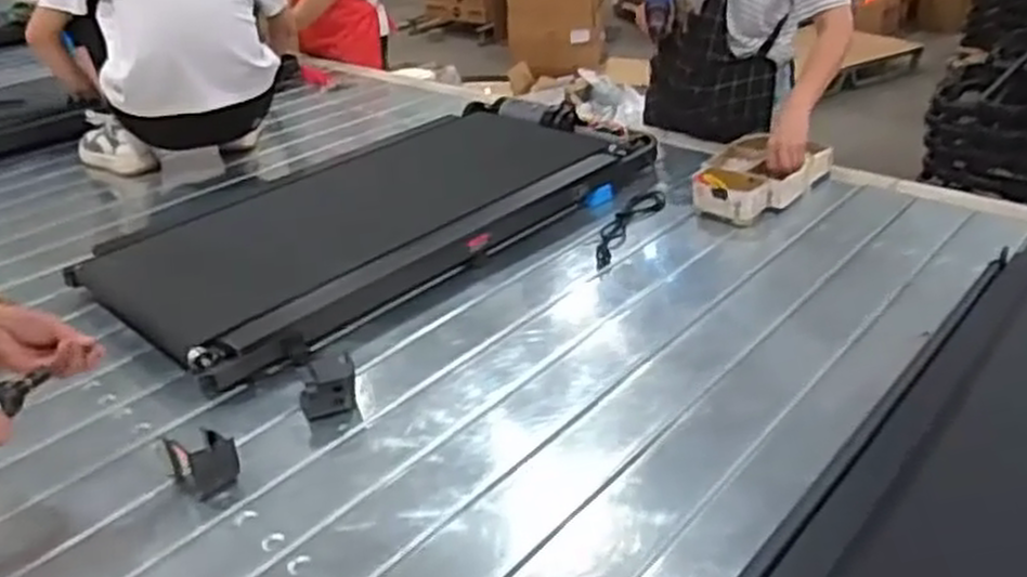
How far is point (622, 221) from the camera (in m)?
1.58
